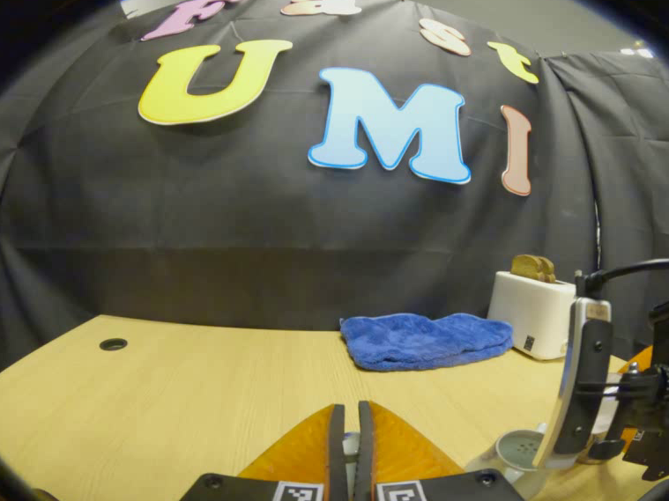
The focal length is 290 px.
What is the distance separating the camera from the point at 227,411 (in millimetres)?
247

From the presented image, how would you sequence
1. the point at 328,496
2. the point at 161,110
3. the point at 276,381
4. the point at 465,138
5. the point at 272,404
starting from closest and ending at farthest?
the point at 328,496, the point at 272,404, the point at 276,381, the point at 161,110, the point at 465,138

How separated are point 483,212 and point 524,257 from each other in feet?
0.552

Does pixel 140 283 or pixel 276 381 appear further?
pixel 140 283

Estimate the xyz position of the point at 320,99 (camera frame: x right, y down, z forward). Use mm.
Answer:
(-34, -380, 541)

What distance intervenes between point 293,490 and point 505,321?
1.982 ft

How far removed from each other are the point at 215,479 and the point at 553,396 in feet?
1.471

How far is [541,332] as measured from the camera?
0.398m

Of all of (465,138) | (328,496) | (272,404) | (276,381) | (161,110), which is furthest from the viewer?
(465,138)

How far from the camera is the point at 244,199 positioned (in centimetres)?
51.5

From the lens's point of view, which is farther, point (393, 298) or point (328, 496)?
point (393, 298)

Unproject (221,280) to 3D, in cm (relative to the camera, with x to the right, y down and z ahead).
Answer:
(-22.2, 6.1, 51.9)

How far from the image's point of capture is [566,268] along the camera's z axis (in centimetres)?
65.0

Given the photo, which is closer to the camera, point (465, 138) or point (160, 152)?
point (160, 152)

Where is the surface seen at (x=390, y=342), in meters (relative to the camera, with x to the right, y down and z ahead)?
(0.096, 0.177, 0.448)

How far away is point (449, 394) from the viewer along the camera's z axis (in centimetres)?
31.2

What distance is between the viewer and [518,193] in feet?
2.136

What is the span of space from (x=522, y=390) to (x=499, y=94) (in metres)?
0.878

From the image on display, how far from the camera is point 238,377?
33.3 centimetres

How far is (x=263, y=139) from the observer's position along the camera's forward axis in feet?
1.703

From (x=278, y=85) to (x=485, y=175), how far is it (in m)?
0.540

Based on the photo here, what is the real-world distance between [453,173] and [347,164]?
24.3 centimetres

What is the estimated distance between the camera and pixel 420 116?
0.572m
